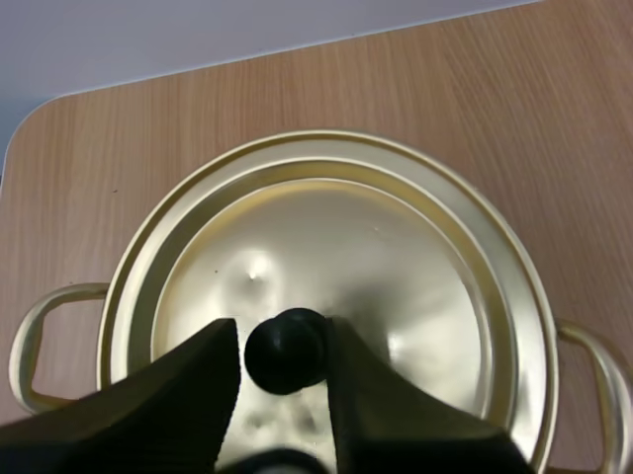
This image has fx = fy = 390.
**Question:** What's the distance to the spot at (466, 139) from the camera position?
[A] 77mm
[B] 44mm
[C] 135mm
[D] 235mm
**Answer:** D

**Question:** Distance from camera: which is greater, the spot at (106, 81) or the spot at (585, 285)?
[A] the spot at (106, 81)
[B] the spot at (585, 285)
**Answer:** A

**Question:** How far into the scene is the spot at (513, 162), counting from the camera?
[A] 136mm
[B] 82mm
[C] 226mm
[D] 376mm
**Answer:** C

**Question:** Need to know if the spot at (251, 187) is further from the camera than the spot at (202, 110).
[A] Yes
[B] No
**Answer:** B

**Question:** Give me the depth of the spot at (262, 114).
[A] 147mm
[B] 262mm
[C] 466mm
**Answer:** B

